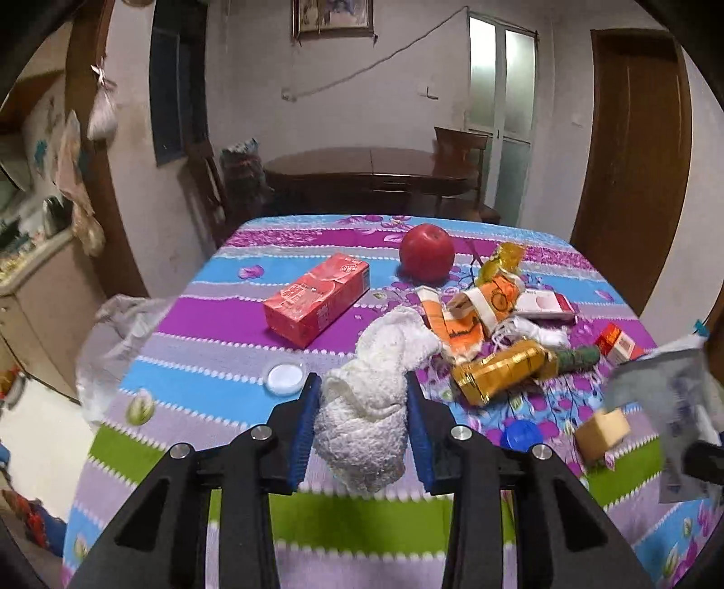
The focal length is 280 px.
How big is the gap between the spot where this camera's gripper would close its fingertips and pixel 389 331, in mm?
27

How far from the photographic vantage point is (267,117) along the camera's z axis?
5.188 feet

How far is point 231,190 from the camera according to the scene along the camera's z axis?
1.642 meters

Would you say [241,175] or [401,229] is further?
[241,175]

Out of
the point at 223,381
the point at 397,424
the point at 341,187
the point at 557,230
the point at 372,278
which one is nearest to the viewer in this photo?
the point at 397,424

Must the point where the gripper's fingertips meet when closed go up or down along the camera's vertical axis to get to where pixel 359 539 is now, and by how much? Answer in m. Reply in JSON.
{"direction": "down", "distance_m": 0.109}

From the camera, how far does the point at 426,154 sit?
1478 millimetres

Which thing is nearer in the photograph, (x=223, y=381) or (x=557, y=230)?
(x=223, y=381)

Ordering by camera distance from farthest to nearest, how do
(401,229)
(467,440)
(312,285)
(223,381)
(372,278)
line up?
(401,229) → (372,278) → (312,285) → (223,381) → (467,440)

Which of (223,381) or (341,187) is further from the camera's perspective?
(341,187)

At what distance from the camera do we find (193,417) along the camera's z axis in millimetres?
190

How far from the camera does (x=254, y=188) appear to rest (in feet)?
5.433

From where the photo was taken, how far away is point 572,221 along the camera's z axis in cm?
146.2

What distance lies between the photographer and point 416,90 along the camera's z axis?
144.7 cm

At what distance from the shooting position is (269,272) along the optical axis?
1.212 ft

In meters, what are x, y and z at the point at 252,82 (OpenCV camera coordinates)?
(-0.799, -1.636, 1.392)

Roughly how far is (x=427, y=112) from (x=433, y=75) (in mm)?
302

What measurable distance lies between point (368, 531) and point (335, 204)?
1.060m

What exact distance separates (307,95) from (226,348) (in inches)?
77.62

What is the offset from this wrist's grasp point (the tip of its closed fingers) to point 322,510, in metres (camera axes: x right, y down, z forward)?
(-0.025, 0.097, 0.012)

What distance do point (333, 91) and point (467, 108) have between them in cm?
95.4

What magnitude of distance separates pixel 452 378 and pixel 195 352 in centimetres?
25.6

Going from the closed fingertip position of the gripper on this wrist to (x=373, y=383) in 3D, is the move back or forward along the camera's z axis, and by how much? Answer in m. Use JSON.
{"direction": "back", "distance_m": 0.025}

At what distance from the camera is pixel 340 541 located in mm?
125

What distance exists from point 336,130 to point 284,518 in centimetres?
205.3

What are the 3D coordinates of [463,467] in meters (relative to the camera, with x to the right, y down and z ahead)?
(0.027, 0.044, 0.062)

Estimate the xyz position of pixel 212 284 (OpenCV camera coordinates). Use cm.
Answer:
(-21.1, -3.2, 35.0)
